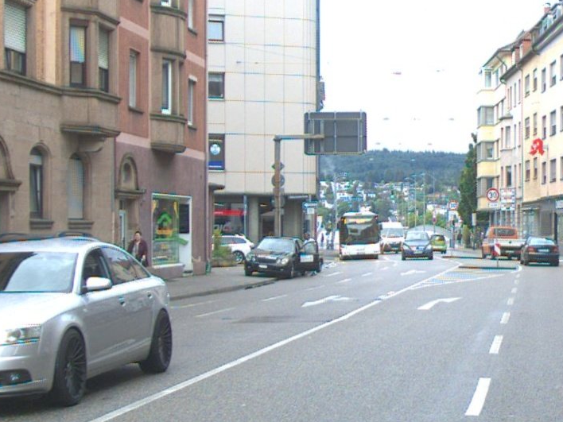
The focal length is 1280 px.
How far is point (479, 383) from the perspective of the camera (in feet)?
43.7

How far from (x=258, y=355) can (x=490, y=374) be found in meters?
3.59

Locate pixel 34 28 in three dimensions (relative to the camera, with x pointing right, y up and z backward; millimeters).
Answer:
(-5893, 4204, -32030)

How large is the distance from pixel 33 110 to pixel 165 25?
34.0ft

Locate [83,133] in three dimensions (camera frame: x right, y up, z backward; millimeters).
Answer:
(-5008, 1898, -33907)

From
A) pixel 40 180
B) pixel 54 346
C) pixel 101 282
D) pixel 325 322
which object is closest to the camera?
pixel 54 346

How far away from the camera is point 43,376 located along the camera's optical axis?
11.3 m

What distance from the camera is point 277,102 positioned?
7315 centimetres

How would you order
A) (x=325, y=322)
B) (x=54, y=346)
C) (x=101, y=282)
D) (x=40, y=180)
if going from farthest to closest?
(x=40, y=180) > (x=325, y=322) > (x=101, y=282) > (x=54, y=346)

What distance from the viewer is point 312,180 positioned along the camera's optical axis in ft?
242

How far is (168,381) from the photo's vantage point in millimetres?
13744

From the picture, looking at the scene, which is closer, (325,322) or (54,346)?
(54,346)

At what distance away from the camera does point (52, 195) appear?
33045 millimetres

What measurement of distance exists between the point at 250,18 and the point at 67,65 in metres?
39.9

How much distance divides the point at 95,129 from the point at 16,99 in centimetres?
346

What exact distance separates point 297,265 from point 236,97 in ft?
81.6

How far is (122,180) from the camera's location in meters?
37.9

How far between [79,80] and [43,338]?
24.0 meters

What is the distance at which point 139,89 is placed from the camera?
4013 cm

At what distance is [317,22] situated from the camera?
74.4 metres

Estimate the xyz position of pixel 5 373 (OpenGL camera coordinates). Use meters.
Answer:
(-2.28, -1.29, -11.04)
